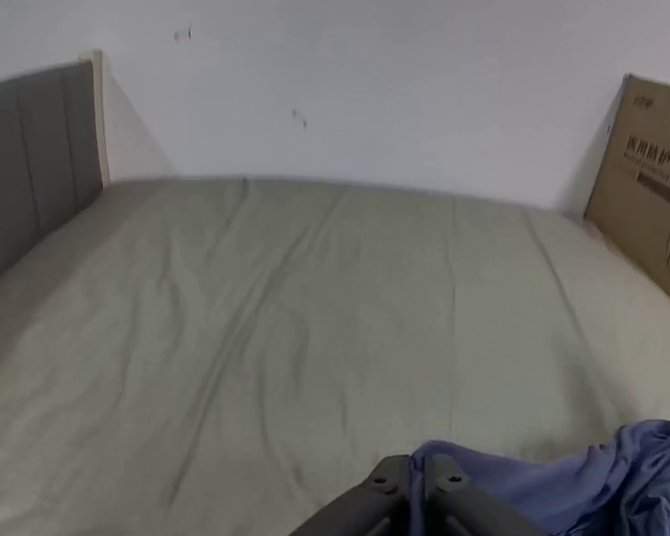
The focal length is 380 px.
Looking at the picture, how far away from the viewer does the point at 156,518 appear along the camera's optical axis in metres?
0.27

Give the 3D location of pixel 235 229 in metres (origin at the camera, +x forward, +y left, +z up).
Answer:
(0.754, 0.201, 0.077)

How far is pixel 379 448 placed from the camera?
34.8 cm

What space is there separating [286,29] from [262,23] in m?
0.07

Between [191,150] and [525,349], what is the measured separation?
0.98 meters

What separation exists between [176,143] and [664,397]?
1252 mm

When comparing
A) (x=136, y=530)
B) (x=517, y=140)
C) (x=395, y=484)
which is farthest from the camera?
(x=517, y=140)

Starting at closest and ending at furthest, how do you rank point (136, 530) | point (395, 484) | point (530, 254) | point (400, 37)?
1. point (395, 484)
2. point (136, 530)
3. point (530, 254)
4. point (400, 37)

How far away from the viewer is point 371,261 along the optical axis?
0.67m

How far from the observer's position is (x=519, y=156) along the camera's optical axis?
1.01 meters

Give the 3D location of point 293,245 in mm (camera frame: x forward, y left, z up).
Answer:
(708, 77, 41)

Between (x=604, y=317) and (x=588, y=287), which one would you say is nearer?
(x=604, y=317)

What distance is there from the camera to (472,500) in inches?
2.80

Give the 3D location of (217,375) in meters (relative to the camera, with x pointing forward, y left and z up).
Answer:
(0.426, 0.141, -0.122)

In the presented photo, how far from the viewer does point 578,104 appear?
2.991 feet

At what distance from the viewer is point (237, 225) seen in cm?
77.9

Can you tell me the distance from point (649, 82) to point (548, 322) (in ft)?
2.82

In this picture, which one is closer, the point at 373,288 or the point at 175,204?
the point at 373,288

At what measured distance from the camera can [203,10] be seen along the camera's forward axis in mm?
832

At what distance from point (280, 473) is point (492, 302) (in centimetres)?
43.1

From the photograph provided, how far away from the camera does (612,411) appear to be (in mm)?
375

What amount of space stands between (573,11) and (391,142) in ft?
2.17

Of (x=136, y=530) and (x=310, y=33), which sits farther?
(x=310, y=33)
